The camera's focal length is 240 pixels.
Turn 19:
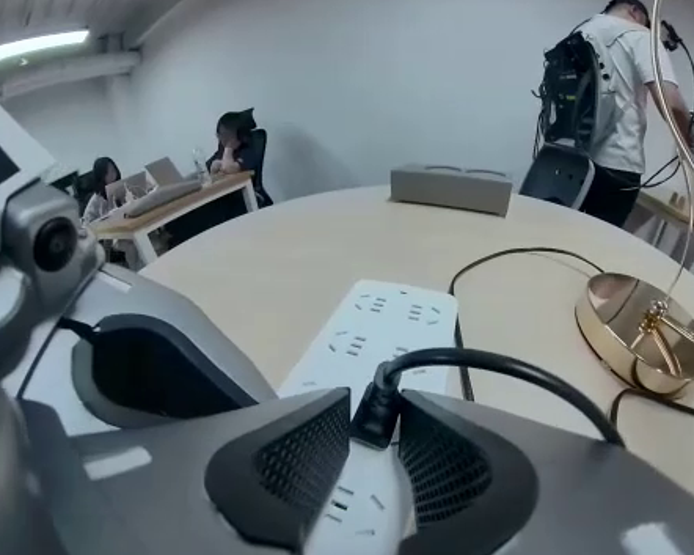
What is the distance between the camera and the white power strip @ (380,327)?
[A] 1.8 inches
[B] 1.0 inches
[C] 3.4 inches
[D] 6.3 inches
[D]
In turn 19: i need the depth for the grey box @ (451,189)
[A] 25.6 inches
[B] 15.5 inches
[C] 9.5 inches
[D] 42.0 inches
[B]
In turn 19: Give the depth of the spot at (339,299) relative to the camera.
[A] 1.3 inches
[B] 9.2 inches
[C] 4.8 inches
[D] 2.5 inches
[B]
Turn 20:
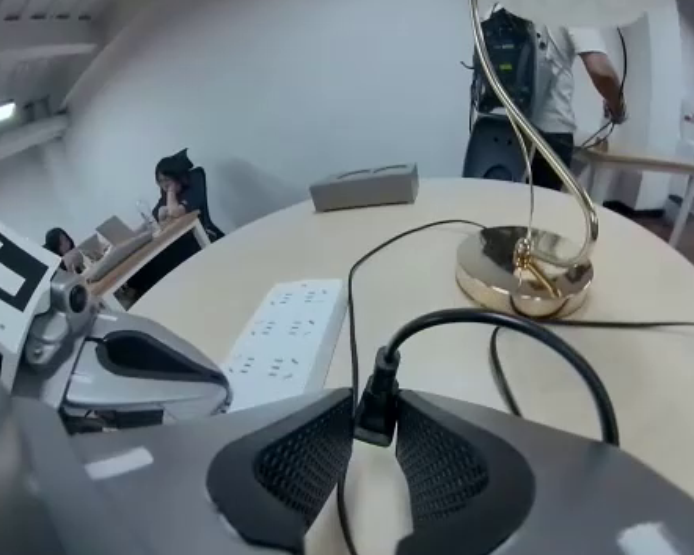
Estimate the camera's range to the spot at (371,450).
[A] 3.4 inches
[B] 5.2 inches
[B]
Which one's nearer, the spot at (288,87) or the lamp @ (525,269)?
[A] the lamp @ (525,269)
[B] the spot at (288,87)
[A]
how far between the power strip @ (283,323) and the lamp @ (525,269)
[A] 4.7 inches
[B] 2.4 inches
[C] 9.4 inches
[C]
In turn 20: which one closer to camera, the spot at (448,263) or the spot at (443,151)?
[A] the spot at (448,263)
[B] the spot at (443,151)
[A]
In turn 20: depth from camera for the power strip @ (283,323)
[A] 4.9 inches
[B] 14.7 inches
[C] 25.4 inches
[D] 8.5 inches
[D]
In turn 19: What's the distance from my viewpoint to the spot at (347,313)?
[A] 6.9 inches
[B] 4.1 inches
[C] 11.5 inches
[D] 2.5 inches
[A]
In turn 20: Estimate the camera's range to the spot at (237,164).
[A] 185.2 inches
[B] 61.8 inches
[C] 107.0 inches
[B]
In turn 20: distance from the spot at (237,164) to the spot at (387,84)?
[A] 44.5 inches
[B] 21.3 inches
[A]
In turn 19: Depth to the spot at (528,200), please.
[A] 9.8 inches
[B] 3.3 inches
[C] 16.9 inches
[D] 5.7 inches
[C]
